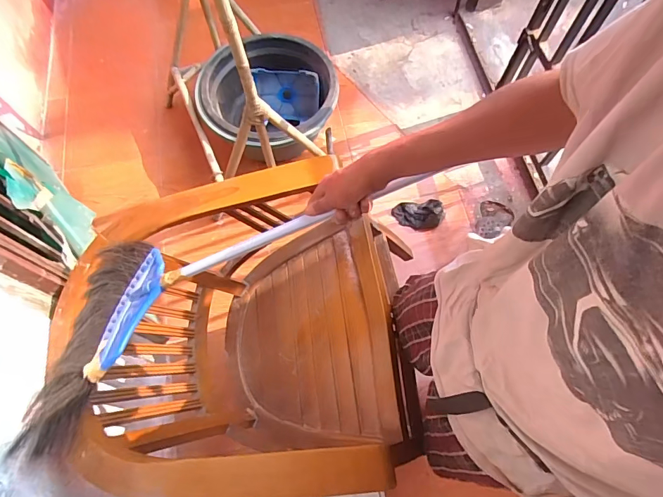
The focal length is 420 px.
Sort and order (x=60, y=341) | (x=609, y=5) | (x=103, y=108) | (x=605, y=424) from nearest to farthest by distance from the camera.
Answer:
(x=605, y=424) → (x=60, y=341) → (x=609, y=5) → (x=103, y=108)

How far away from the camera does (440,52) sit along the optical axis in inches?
85.06

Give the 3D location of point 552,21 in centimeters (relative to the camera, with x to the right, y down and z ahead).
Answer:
(82.0, -84.1, 154.2)

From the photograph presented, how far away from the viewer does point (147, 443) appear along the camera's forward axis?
30.79 inches

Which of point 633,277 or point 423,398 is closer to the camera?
point 633,277

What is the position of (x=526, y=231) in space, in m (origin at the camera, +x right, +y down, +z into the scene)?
(0.165, -0.014, 0.351)

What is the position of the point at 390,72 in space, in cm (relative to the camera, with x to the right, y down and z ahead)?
(30.1, -90.3, 213.3)

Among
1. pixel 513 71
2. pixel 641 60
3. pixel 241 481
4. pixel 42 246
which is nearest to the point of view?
pixel 641 60

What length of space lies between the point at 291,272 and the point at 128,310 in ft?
1.46

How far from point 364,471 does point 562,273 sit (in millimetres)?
485

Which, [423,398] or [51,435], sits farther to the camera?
[423,398]

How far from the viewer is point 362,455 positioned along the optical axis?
65.8cm

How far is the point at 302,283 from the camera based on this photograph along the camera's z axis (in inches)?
42.69

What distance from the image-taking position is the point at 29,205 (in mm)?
1095

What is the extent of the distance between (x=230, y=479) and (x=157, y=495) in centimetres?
13.8

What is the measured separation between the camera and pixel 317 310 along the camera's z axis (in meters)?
1.04

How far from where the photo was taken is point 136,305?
2.494 feet

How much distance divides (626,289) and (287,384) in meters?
0.87

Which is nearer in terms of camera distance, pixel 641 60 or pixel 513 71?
pixel 641 60

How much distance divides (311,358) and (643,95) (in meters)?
0.89

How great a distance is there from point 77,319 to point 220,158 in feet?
3.09

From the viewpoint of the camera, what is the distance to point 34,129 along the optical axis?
1904 millimetres

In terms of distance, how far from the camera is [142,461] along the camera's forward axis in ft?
2.35
